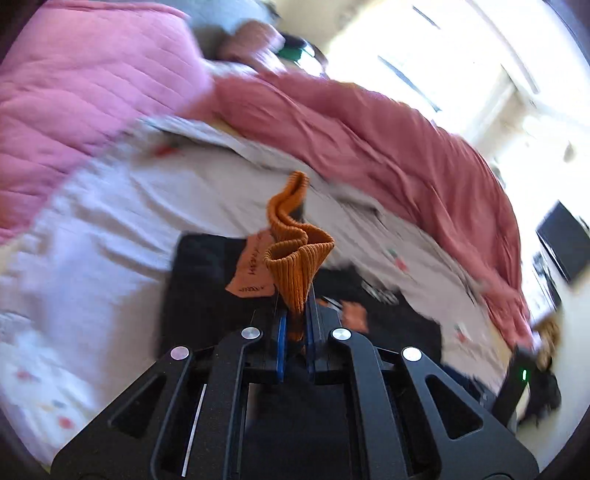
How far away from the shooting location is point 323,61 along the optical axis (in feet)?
5.674

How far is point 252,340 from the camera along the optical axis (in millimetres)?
71

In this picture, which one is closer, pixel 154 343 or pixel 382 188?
pixel 154 343

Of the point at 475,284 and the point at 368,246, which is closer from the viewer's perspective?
the point at 368,246

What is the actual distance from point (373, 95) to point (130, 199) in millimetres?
675

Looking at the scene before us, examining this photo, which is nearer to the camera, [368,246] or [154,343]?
[154,343]

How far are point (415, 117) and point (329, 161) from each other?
33.3cm

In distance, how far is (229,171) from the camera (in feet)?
1.354

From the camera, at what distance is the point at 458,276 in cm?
67.6

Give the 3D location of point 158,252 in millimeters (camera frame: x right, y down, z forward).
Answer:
(-171, 20, 249)

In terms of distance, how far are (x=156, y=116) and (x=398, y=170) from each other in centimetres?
65.9

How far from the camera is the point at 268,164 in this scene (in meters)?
0.482

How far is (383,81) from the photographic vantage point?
98.99 inches

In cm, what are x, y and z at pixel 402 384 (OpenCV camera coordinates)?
(3.4, 4.7, 5.5)

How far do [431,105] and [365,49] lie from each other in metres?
1.487

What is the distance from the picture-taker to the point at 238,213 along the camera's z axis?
0.368 metres

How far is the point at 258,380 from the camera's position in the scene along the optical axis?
6.3 cm
